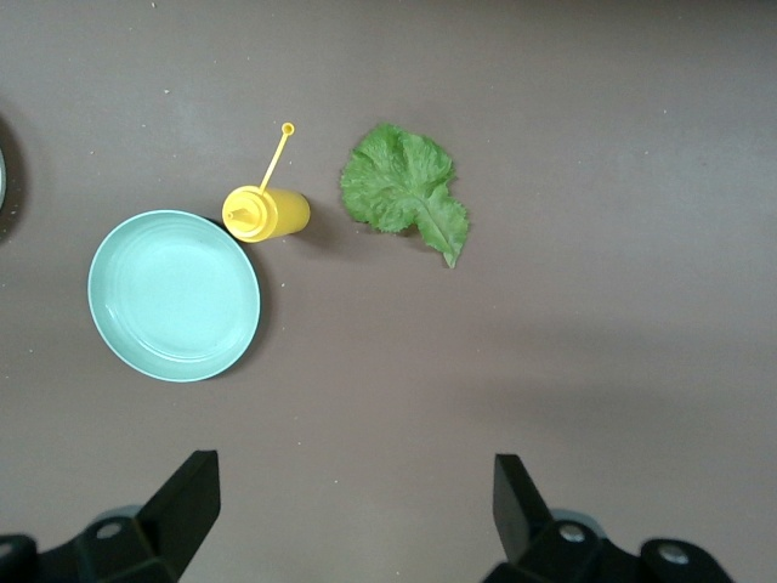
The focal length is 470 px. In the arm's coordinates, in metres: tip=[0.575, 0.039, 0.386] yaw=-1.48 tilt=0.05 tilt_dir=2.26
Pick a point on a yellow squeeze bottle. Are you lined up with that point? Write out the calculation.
Yellow squeeze bottle: at (257, 213)
Spot straight below the gripper: (392, 297)
Offset right in the picture: about -0.105 m
Offset up in the picture: about 0.094 m
Picture right, in the arm's axes = (cos(yaw), sin(yaw)) = (cos(-1.48), sin(-1.48)) = (0.091, -0.996)
Picture up, in the arm's axes = (-sin(yaw), cos(yaw)) = (0.996, 0.091)
Move = offset right * picture right + offset up * picture up = -0.105 * (0.091, -0.996) + 0.094 * (0.996, 0.091) = (0.084, 0.113) m
Target = tip + move = (0.575, 0.039) + (0.084, 0.113) = (0.659, 0.152) m
Length of the move = sqrt(0.084^2 + 0.113^2) = 0.141 m
Lined up (within 0.02 m)? 0.141 >= 0.02, so no
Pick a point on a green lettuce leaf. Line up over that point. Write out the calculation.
Green lettuce leaf: at (397, 173)
Spot straight below the gripper: (392, 297)
Offset right in the picture: about 0.008 m
Offset up in the picture: about 0.140 m
Picture right, in the arm's axes = (cos(yaw), sin(yaw)) = (cos(-1.48), sin(-1.48)) = (0.091, -0.996)
Picture up, in the arm's axes = (-sin(yaw), cos(yaw)) = (0.996, 0.091)
Move = offset right * picture right + offset up * picture up = 0.008 * (0.091, -0.996) + 0.140 * (0.996, 0.091) = (0.140, 0.005) m
Target = tip + move = (0.575, 0.039) + (0.140, 0.005) = (0.715, 0.044) m
Length of the move = sqrt(0.140^2 + 0.005^2) = 0.140 m
Lined up before the move (within 0.02 m)? 0.140 >= 0.02, so no
